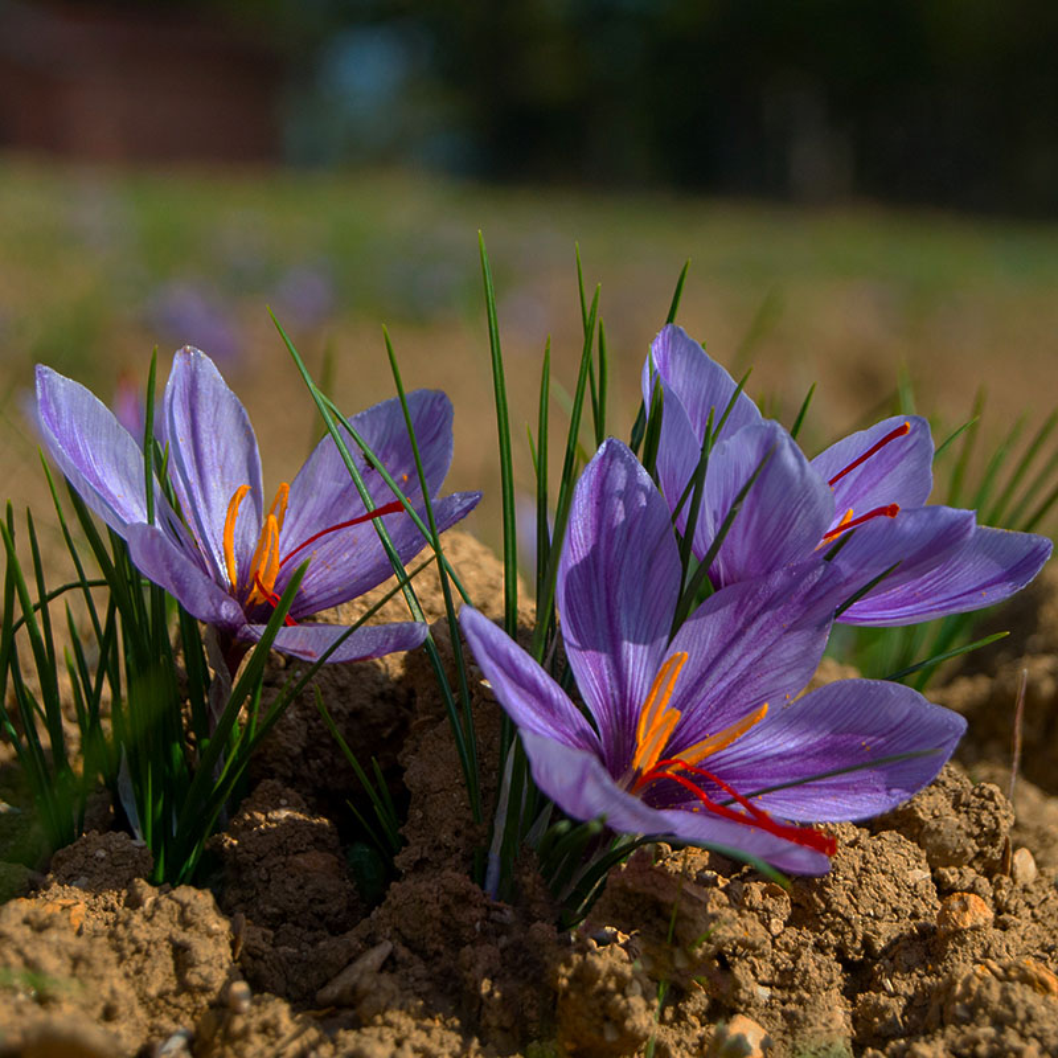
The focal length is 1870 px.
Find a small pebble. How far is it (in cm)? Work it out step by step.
Pixel: (355, 977)
Edge pixels: (320, 1005), (392, 943)
Size in the image = √((392 − 320)² + (1005 − 943)²) = 95 px
Real size ≈ 1.2 cm
Distance = focal length × real size / size in the image = 1870 × 1.2 / 95 = 23.6 cm
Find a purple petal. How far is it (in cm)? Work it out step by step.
Pixel: (618, 591)
Edge pixels: (615, 766), (618, 441)
Size in the image = √((618 − 615)² + (766 − 441)²) = 325 px
Real size ≈ 4.1 cm
Distance = focal length × real size / size in the image = 1870 × 4.1 / 325 = 23.6 cm
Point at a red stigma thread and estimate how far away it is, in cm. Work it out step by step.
Pixel: (751, 811)
Edge pixels: (653, 769), (836, 851)
Size in the image = √((836 − 653)² + (851 − 769)²) = 201 px
Real size ≈ 2.3 cm
Distance = focal length × real size / size in the image = 1870 × 2.3 / 201 = 21.4 cm
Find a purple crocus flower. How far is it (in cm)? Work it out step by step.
Pixel: (702, 693)
Edge pixels: (464, 610), (893, 804)
Size in the image = √((893 − 464)² + (804 − 610)²) = 471 px
Real size ≈ 5.8 cm
Distance = focal length × real size / size in the image = 1870 × 5.8 / 471 = 23.0 cm
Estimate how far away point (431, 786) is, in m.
0.254
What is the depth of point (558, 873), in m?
0.240
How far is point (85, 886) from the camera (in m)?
0.241
